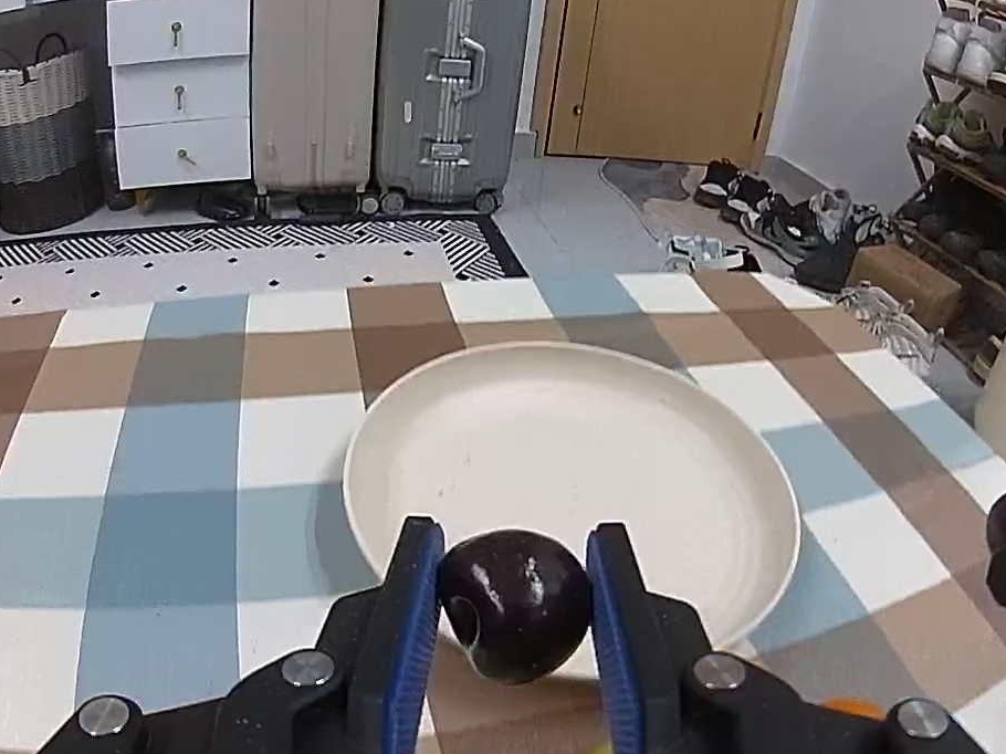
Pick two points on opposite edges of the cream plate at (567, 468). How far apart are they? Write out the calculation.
Real size ≈ 24.1 cm
Opposite edges: (357, 429), (800, 525)
Size in pixels = √((800 - 357)² + (525 - 429)²) = 453 px
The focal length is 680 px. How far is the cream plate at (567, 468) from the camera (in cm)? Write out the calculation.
Depth = focal length × real size / size in pixels = 680 × 24.1 / 453 = 36.2 cm
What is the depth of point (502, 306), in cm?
53.3
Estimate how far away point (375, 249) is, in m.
1.789
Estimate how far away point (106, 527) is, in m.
0.307
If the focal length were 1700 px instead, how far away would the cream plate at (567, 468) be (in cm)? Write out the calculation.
Depth = focal length × real size / size in pixels = 1700 × 24.1 / 453 = 90.4 cm
